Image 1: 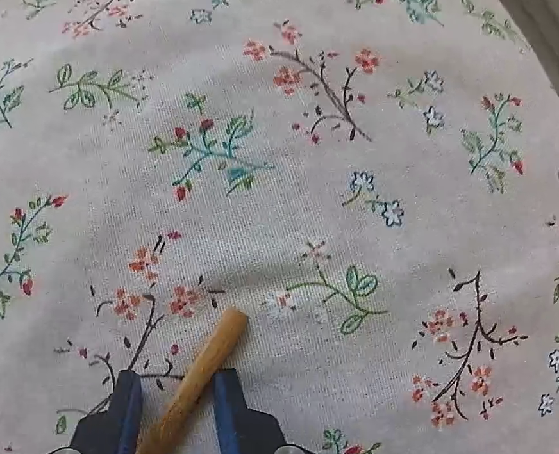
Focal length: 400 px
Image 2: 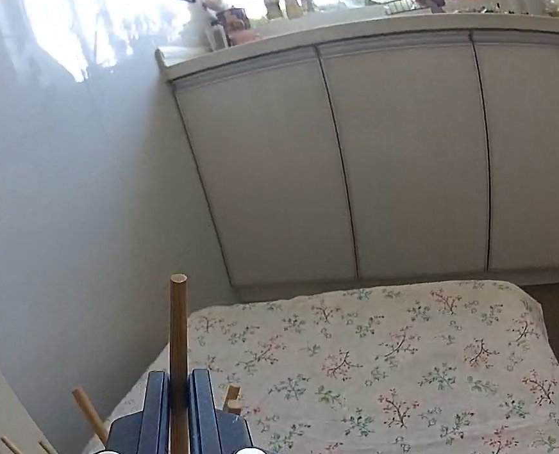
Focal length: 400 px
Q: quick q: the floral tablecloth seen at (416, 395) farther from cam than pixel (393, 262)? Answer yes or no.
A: No
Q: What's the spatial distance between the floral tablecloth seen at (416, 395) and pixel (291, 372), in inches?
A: 6.9 inches
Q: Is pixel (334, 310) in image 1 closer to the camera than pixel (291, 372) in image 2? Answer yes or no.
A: Yes
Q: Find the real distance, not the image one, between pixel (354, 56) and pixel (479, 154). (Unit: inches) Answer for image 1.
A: 2.5 inches
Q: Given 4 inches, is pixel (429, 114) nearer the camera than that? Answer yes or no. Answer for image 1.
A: No
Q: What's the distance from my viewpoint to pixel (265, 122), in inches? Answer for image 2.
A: 39.7 inches
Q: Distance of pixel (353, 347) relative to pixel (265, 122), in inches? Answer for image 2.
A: 25.9 inches
